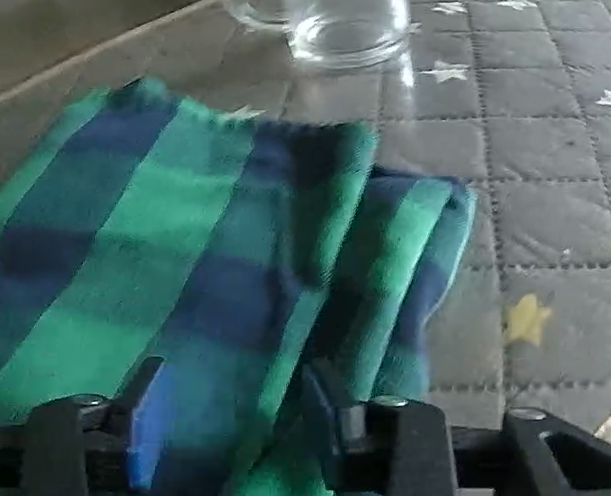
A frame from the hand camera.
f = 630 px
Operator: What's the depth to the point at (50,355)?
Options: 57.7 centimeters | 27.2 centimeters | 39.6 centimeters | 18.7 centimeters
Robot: 18.7 centimeters
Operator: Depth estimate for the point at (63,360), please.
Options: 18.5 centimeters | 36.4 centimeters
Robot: 18.5 centimeters
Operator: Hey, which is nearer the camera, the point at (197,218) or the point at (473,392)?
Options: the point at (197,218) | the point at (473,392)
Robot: the point at (473,392)
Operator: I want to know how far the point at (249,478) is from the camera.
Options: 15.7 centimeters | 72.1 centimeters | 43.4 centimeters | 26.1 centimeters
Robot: 15.7 centimeters
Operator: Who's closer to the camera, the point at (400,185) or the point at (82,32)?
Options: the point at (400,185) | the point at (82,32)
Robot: the point at (400,185)
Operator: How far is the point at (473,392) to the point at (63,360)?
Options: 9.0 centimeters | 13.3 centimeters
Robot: 13.3 centimeters
